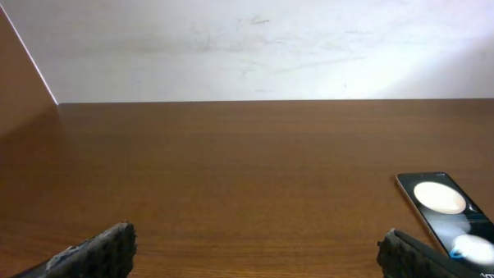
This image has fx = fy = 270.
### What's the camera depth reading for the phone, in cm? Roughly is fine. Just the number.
28

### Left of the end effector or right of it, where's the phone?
right

